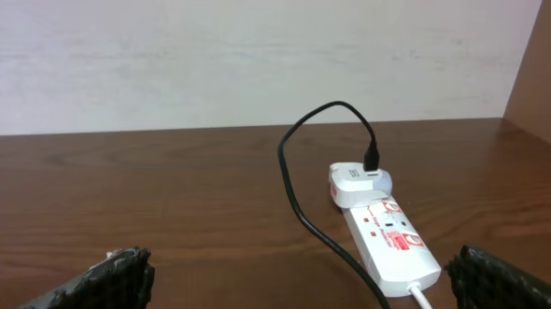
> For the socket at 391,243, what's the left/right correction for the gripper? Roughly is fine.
It comes to 9 centimetres to the right.
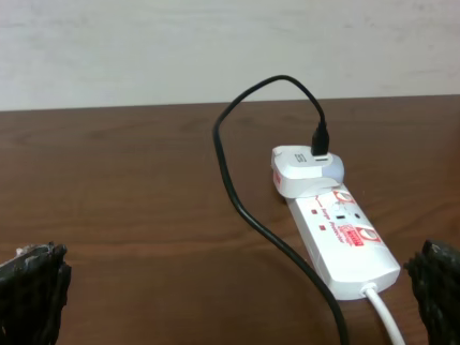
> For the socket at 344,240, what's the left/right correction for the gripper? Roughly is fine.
It comes to 9 centimetres to the right.
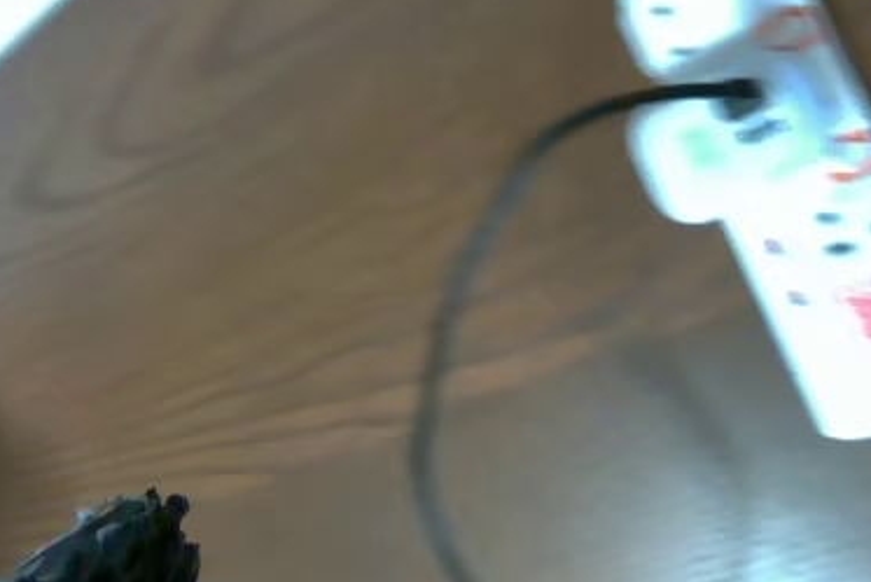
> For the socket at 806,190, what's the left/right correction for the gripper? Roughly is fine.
It comes to 11 centimetres to the right.
